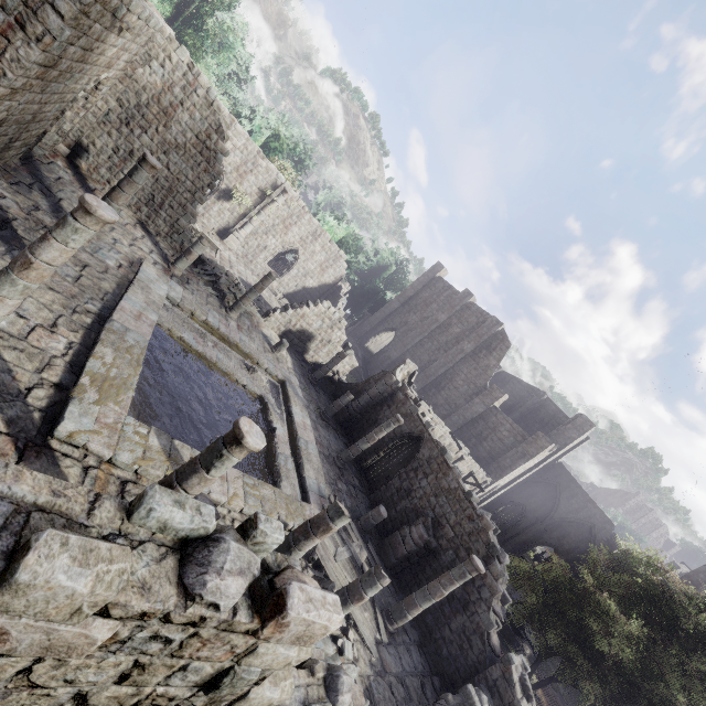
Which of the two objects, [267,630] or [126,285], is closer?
[267,630]

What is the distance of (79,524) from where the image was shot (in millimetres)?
2041

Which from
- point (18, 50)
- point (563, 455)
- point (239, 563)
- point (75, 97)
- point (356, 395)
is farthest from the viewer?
point (563, 455)

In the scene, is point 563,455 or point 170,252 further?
point 563,455

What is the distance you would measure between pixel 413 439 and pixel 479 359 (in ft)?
50.5

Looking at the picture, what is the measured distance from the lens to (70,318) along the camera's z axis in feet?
31.4

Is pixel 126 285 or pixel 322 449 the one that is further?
pixel 322 449

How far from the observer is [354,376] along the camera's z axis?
3250cm

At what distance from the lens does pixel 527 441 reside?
27.0 m

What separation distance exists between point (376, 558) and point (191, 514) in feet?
46.9

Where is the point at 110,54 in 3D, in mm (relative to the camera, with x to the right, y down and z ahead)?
(-8237, -10150, 12008)

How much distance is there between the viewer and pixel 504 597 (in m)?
13.3

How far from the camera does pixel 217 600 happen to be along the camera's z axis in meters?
2.33

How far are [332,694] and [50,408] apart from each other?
7.58 meters

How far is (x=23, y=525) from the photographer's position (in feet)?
6.00

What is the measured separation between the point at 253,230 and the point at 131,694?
29.5 meters

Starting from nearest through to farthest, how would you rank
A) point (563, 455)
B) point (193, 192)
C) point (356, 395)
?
point (193, 192), point (356, 395), point (563, 455)

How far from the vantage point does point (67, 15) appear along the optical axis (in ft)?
22.6

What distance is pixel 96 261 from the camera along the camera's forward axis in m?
12.4

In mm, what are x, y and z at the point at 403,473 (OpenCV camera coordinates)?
(2579, 6207, 18141)

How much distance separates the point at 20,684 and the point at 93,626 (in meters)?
0.72

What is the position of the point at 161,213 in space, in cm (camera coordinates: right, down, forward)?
(-977, -712, 1802)

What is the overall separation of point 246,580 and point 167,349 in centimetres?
1208
